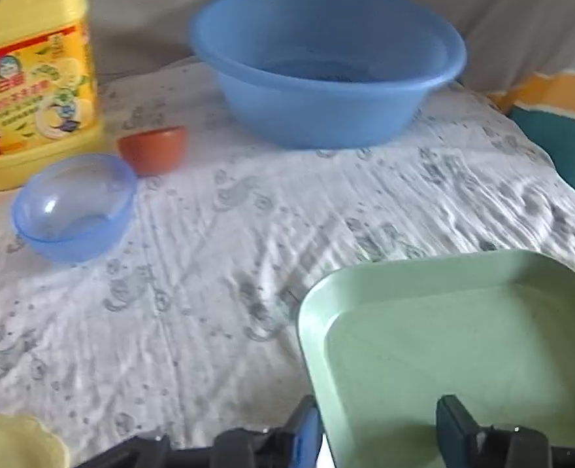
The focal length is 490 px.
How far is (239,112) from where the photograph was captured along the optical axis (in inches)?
18.58

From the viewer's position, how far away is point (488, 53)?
0.597 metres

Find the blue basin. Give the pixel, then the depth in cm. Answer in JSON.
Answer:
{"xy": [328, 67], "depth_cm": 58.3}

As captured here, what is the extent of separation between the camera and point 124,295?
0.339 meters

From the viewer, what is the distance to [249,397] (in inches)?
10.85

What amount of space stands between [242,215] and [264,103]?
0.101 metres

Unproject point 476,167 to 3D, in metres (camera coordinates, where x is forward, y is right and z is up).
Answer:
(0.453, 0.184, 0.069)

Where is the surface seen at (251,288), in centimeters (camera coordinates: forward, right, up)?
(34.1, -2.5, -3.8)

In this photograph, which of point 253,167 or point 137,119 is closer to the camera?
point 253,167

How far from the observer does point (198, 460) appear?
0.092 m

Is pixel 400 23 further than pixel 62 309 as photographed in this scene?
Yes

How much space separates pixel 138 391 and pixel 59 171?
0.211 meters

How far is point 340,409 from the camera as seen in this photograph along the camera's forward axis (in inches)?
6.18

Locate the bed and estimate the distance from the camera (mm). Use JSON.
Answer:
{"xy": [217, 237], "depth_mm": 381}

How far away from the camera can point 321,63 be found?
587 mm

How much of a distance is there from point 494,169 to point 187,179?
0.296 m

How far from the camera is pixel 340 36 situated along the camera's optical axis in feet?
1.870

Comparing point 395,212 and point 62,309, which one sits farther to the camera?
point 395,212

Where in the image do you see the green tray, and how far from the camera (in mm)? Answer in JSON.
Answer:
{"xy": [478, 342], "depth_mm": 178}

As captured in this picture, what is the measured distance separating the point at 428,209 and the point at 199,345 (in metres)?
0.221
